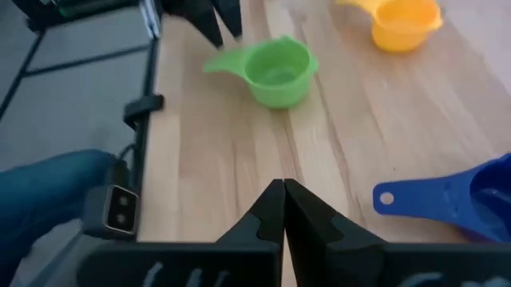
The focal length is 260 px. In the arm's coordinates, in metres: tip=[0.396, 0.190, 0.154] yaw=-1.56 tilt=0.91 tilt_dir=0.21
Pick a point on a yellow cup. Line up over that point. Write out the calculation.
Yellow cup: pixel (407, 19)
Going straight down, the gripper lands at: (309, 245)
Error right in the picture ≈ 0.142 m
Error up in the picture ≈ 0.247 m
Picture right, in the arm's axes = (cos(yaw), sin(yaw)) = (cos(-1.56), sin(-1.56)) = (0.011, -1.000)
Picture up, in the arm's axes = (-sin(yaw), cos(yaw)) = (1.000, 0.011)
Move = error right × picture right + error up × picture up = 0.142 × (0.011, -1.000) + 0.247 × (1.000, 0.011) = (0.249, -0.139) m
Target = tip + move = (0.396, 0.190) + (0.249, -0.139) = (0.645, 0.051) m
Distance to move = √(0.249² + (-0.139)²) = 0.285 m
Already lined up (within 0.02 m)? 0.285 ≥ 0.02, so no
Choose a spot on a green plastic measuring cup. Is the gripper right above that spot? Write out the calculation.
Green plastic measuring cup: pixel (275, 64)
Going straight down, the gripper lands at: (309, 245)
Error right in the picture ≈ -0.020 m
Error up in the picture ≈ 0.208 m
Picture right, in the arm's axes = (cos(yaw), sin(yaw)) = (cos(-1.56), sin(-1.56)) = (0.011, -1.000)
Picture up, in the arm's axes = (-sin(yaw), cos(yaw)) = (1.000, 0.011)
Move = error right × picture right + error up × picture up = -0.020 × (0.011, -1.000) + 0.208 × (1.000, 0.011) = (0.208, 0.022) m
Target = tip + move = (0.396, 0.190) + (0.208, 0.022) = (0.604, 0.212) m
Distance to move = √(0.208² + 0.022²) = 0.209 m
Lined up (within 0.02 m)? 0.209 ≥ 0.02, so no
